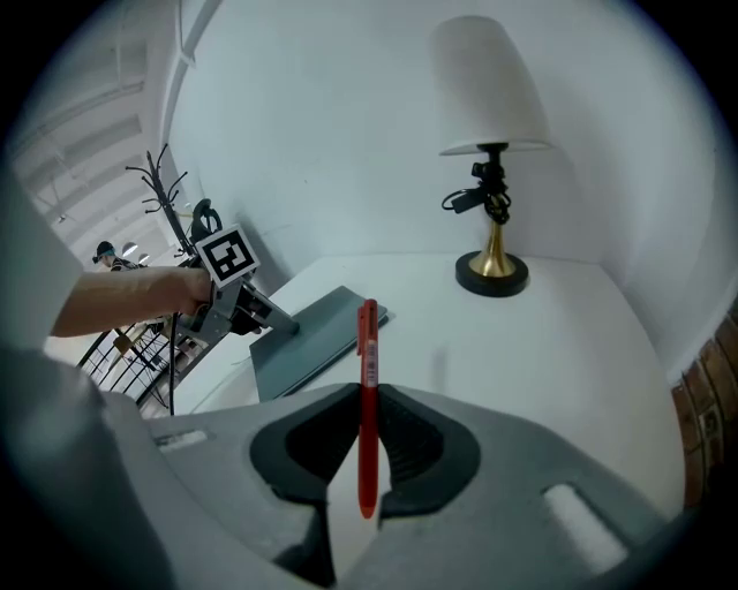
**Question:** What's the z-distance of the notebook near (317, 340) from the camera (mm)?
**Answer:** 265 mm

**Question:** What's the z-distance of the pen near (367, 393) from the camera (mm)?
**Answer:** 81 mm

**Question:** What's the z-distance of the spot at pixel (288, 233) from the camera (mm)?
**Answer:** 668 mm

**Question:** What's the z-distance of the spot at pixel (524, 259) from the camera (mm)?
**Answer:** 296 mm

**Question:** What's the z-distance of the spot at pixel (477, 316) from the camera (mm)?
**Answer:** 230 mm

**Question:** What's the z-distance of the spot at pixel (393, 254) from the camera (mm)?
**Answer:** 480 mm

